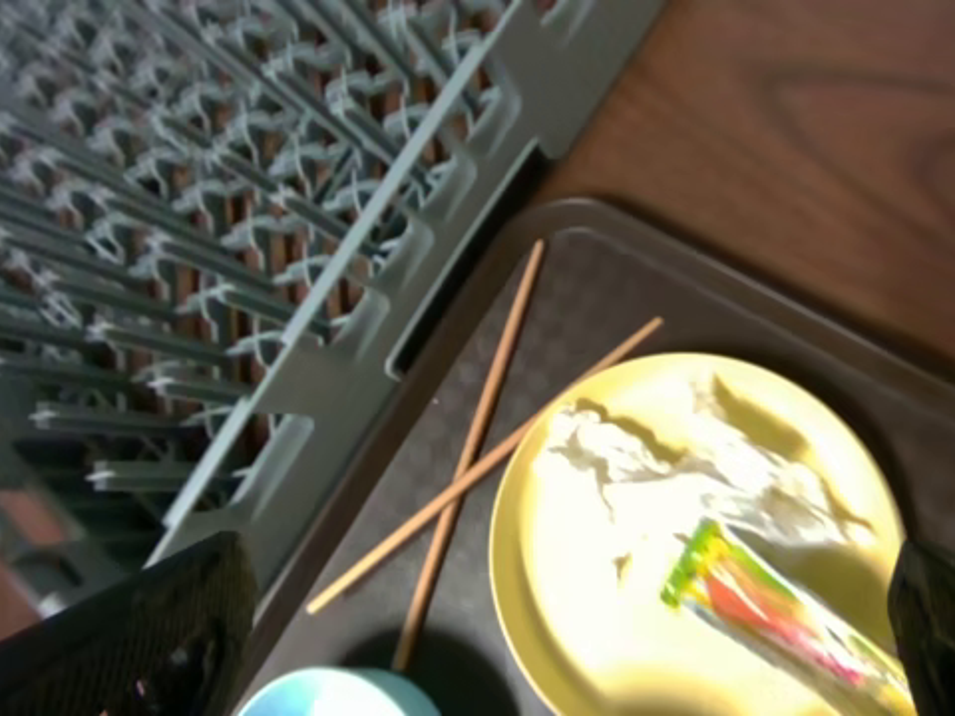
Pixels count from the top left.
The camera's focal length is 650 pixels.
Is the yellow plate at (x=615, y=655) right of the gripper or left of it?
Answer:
right
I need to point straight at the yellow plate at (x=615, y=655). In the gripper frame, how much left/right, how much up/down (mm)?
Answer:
right: 24, down: 189
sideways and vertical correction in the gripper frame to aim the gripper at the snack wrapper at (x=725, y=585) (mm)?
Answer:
right: 71, down: 142
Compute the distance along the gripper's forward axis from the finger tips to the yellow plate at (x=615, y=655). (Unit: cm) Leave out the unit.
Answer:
15.1
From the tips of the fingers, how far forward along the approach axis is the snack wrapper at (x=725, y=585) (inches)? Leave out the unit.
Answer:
5.8
